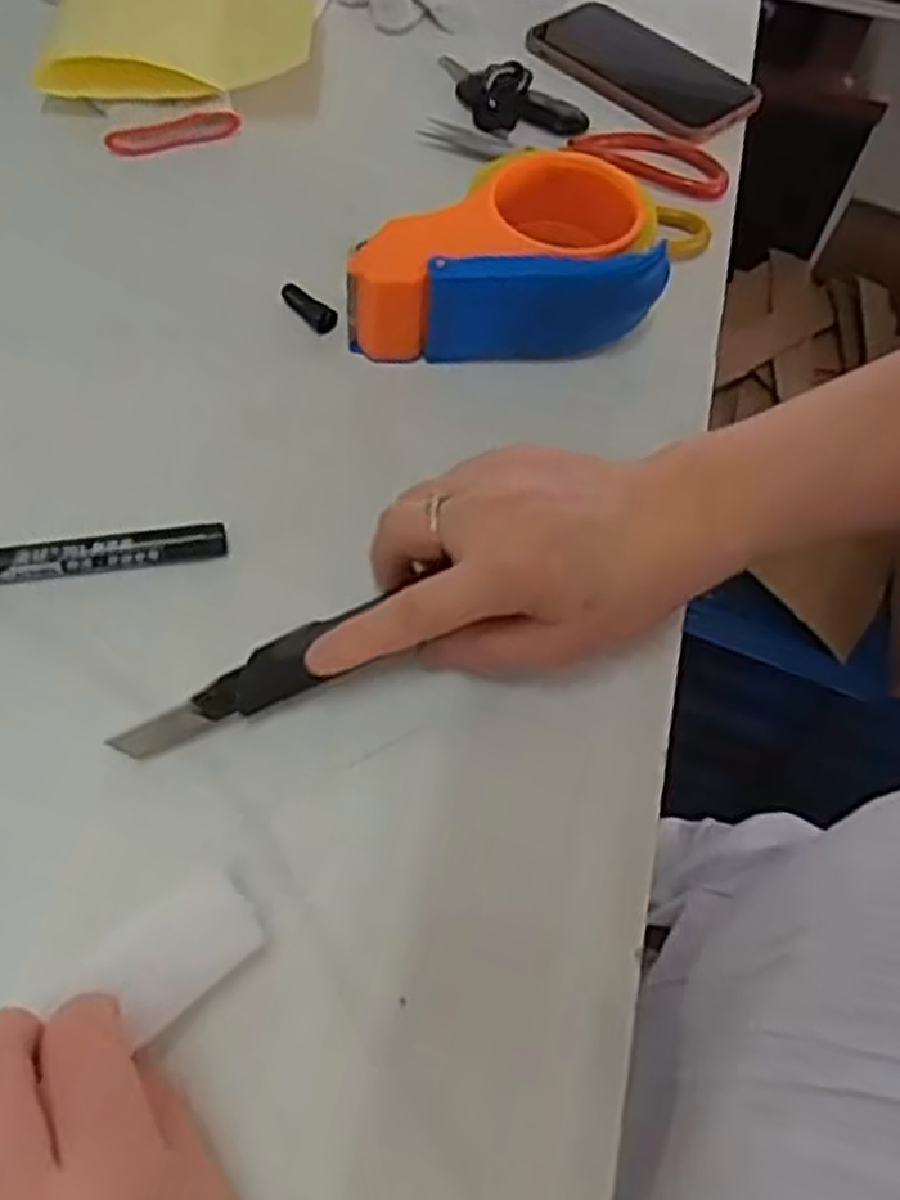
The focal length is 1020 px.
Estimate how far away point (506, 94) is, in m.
0.64
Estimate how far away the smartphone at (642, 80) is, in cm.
68.4
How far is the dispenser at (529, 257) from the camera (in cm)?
51.9
